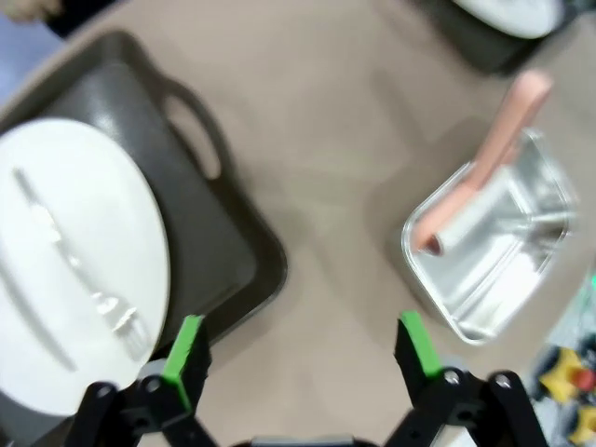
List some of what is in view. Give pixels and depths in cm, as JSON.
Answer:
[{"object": "plate", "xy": [74, 262], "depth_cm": 23.6}]

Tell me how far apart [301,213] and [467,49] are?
27.6 cm

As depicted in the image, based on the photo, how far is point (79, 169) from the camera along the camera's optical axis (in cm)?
23.9

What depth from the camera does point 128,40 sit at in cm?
24.5

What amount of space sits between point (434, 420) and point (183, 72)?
31.3 centimetres

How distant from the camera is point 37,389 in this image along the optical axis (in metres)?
0.214

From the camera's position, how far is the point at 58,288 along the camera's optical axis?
9.15 inches

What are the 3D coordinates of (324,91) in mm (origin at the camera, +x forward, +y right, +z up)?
(291, 25, 125)

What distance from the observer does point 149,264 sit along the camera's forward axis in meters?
0.239

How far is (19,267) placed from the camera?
0.227 meters

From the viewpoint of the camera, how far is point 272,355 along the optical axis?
0.269 metres

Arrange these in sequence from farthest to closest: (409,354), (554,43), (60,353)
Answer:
1. (554,43)
2. (60,353)
3. (409,354)

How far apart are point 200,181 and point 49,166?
0.141 metres

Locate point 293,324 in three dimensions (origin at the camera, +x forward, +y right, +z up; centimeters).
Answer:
(27.3, -0.3, -7.9)

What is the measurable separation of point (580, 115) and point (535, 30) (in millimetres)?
137

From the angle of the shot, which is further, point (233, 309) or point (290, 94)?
point (290, 94)

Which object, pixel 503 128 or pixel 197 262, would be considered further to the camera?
pixel 197 262

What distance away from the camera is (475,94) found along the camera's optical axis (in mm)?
315
